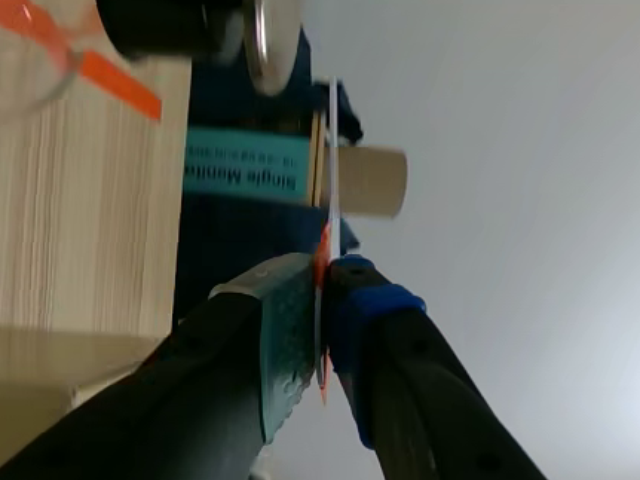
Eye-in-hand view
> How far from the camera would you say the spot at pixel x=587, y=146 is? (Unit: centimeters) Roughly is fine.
108
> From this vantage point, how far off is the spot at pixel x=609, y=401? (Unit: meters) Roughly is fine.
1.55
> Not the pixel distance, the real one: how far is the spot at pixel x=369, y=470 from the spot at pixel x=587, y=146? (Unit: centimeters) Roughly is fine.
140
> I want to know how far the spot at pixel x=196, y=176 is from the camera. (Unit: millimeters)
594
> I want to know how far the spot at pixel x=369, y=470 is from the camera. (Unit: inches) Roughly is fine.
79
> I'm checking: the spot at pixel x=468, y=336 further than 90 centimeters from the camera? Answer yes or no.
yes
